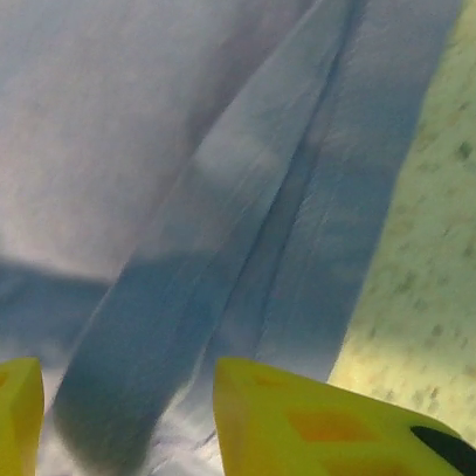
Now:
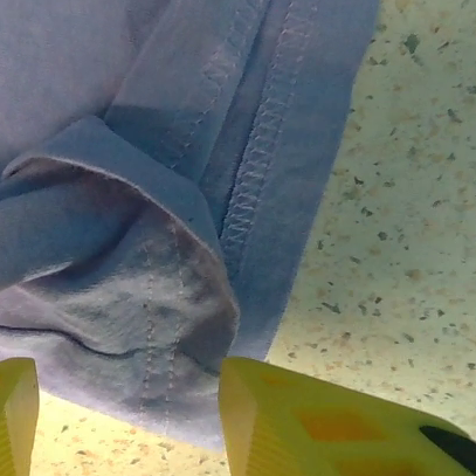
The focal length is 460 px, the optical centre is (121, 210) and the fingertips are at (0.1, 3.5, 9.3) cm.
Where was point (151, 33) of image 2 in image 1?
[208, 133]
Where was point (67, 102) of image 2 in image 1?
[136, 186]
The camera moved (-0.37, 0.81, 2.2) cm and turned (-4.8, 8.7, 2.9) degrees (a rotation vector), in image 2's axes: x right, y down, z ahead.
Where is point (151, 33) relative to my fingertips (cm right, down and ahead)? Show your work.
Same point in image 1: (208, 133)
Lens distortion: small
Corrected for the turn = (208, 133) rotated by (4.8, -8.7, -2.9) degrees = (133, 92)
Shift in y = 92 - 33 = 59 px
Pixels from centre = 92 - 210 = -118 px
Depth = (focal length * move down - pixels from centre * move ahead) / shift = (460 * 0.81 - (-118) * 2.2) / 59 = (372.6 - (-259.6)) / 59 = 632.2 / 59 = 10.7 cm
Right of the camera = (x - centre x) * depth / focal length = (151 - 121) * 10.7 / 460 = 0.7 cm
Down from the camera = (y - centre y) * depth / focal length = (33 - 210) * 10.7 / 460 = -4.1 cm
From the fingertips = (right, down, depth) - fingertips = (0.7, -4.1, 10.7) - (0.1, 3.5, 9.3) = (0.6, -7.6, 1.4) cm
Between the fingers? no
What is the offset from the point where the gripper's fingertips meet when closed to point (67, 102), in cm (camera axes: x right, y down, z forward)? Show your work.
Same point in image 1: (136, 186)
Lens distortion: small
Corrected for the turn = (136, 186) rotated by (4.8, -8.7, -2.9) degrees = (63, 148)
Shift in y = 148 - 102 = 46 px
Pixels from centre = 148 - 210 = -62 px
Depth = (focal length * move down - pixels from centre * move ahead) / shift = (460 * 0.81 - (-62) * 2.2) / 46 = (372.6 - (-136.4)) / 46 = 509 / 46 = 11.1 cm
Right of the camera = (x - centre x) * depth / focal length = (67 - 121) * 11.1 / 460 = -1.3 cm
Down from the camera = (y - centre y) * depth / focal length = (102 - 210) * 11.1 / 460 = -2.6 cm
From the fingertips = (right, down, depth) - fingertips = (-1.3, -2.6, 11.1) - (0.1, 3.5, 9.3) = (-1.4, -6.1, 1.8) cm
Between the fingers? no
